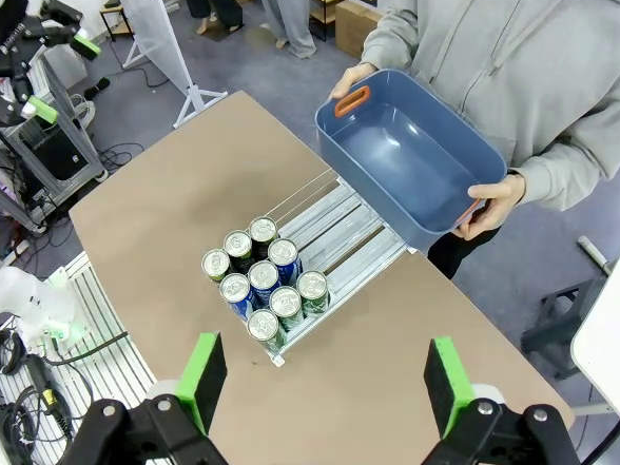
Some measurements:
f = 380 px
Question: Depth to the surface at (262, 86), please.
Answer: around 88.2 inches

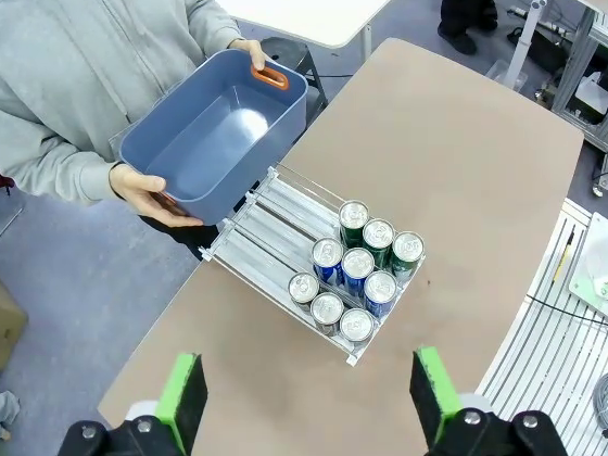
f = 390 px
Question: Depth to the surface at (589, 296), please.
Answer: around 30.0 inches

